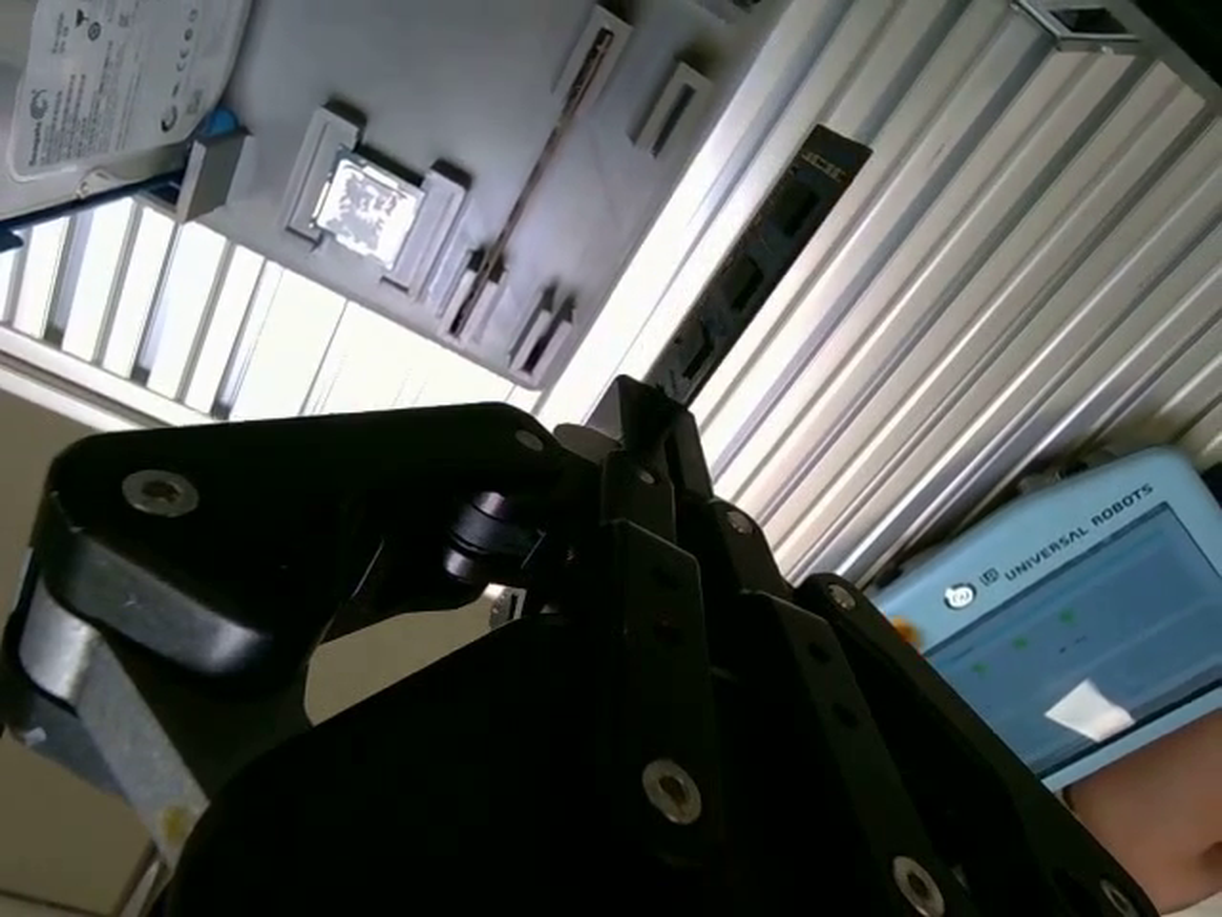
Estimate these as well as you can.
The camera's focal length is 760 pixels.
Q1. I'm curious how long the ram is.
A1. 5.7 cm

